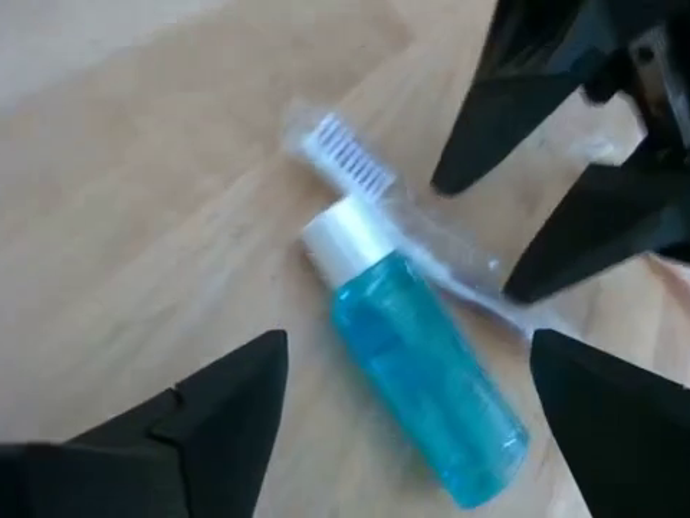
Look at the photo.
### How far apart, point to point, are the small blue tube at (426, 367) and the surface at (568, 169) in inches? Tell me briefly.
About 6.4 inches apart.

### Compute the depth of the small blue tube at (426, 367) in camera coordinates. Report lengths in inches. Tell me briefly.
It's roughly 5.0 inches from the lens.

### Calculate the distance from the surface at (610, 462) to the surface at (331, 436). Report lengths in inches. Tell me briefly.
About 2.8 inches.

### How far is the surface at (531, 478) to the surface at (125, 344) in inches? Tell me briefly.
roughly 5.3 inches

### Tell me the distance from the camera to the surface at (650, 228). Report lengths in inches. Tell me briefly.
It's about 5.6 inches away.

### How far into the scene is the surface at (568, 169), counting from the camera in inches? Tell me briefly.
Close to 9.3 inches.

### In this image, is the surface at (125, 344) over 3 inches away from the camera?
yes

